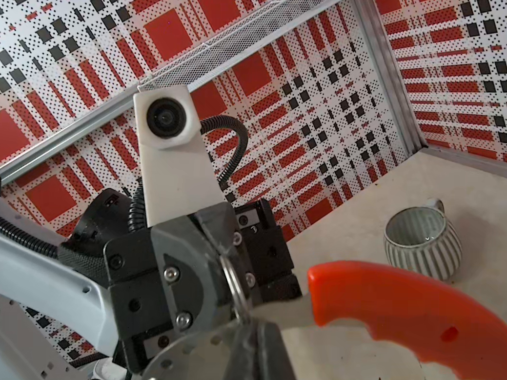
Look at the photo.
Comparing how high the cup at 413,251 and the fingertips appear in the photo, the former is higher.
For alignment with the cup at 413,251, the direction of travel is right.
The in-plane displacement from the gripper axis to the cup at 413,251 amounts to 0.216 m right and 0.212 m down.
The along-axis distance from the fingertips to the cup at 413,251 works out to 0.285 m.
